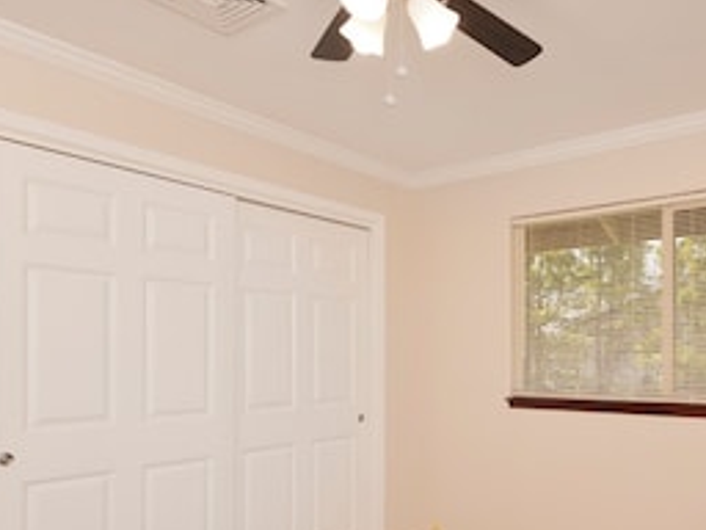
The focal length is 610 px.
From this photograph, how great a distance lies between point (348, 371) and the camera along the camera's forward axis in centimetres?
364

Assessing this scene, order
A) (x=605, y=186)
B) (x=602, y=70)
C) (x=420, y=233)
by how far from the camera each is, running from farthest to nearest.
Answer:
(x=420, y=233) → (x=605, y=186) → (x=602, y=70)

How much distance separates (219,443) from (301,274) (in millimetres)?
973

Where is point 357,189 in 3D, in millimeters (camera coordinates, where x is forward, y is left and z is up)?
(3788, -97, 401)

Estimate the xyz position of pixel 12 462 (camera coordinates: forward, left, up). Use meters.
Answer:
(2.51, 1.17, -0.75)

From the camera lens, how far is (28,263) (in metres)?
2.68

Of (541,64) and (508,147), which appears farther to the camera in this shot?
(508,147)

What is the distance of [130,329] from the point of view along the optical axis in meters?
2.84

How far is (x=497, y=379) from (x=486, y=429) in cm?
31

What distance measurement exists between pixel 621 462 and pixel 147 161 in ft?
8.40

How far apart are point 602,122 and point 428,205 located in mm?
1315

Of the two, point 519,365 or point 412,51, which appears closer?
point 412,51

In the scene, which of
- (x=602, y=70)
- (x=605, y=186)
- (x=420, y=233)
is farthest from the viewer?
(x=420, y=233)

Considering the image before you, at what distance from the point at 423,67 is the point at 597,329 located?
152cm

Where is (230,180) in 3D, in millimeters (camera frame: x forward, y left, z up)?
(3237, 493, 347)

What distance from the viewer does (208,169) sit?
317cm

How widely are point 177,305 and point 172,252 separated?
226mm

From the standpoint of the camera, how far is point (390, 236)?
154 inches

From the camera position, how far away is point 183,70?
2.96 meters

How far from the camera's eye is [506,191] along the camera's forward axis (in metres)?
3.60

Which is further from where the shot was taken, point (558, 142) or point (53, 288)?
point (558, 142)

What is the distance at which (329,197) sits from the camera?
11.9 feet

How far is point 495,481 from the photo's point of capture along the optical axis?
11.0 ft
